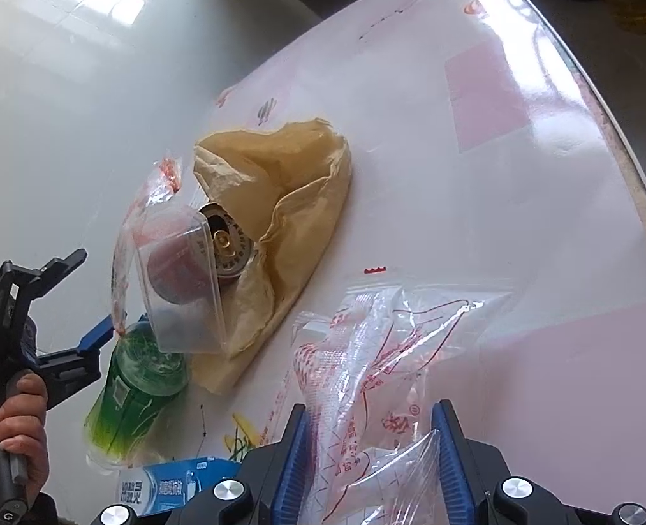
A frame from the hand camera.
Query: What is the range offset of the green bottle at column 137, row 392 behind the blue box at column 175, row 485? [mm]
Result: 80 mm
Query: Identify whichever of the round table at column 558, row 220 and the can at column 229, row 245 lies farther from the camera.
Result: the can
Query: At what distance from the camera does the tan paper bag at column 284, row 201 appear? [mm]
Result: 235 mm
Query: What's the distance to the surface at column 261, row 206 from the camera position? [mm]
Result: 258 mm
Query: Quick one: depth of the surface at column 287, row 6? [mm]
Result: 1053 mm
